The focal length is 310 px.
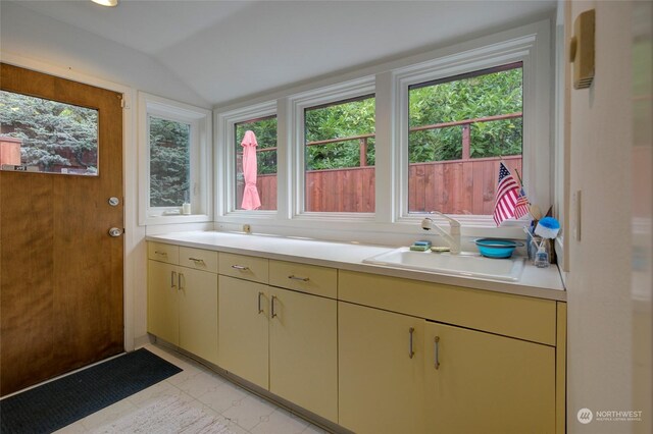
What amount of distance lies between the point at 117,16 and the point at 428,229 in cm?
246

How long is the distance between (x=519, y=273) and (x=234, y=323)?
5.30 ft

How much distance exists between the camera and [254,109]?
2.85 metres

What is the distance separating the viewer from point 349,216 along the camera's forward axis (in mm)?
2336

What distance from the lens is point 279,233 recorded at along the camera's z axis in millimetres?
2643

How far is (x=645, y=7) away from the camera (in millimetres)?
338

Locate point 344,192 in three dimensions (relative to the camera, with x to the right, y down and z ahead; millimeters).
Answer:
(138, -194, 2398)

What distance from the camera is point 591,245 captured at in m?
0.64

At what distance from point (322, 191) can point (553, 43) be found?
1.66m

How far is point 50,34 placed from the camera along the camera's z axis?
2.03 meters

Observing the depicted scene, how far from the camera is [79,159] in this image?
2.17 m

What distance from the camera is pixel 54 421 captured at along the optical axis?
1.69 m

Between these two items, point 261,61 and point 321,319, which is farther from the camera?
point 261,61

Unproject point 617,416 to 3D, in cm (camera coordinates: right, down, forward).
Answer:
(43, 29, 46)

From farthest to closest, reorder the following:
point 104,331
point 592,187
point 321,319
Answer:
point 104,331 > point 321,319 > point 592,187

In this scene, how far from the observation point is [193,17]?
6.79 feet

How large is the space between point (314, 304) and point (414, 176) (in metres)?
1.09

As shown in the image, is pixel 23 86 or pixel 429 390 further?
pixel 23 86

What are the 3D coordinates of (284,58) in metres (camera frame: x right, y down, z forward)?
(-0.31, -1.17, 2.29)

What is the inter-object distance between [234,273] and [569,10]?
1942 millimetres

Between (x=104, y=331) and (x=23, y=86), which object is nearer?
(x=23, y=86)

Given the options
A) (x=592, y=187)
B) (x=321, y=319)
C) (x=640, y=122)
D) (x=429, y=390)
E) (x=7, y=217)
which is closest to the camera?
(x=640, y=122)

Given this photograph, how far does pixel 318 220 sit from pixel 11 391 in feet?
7.25
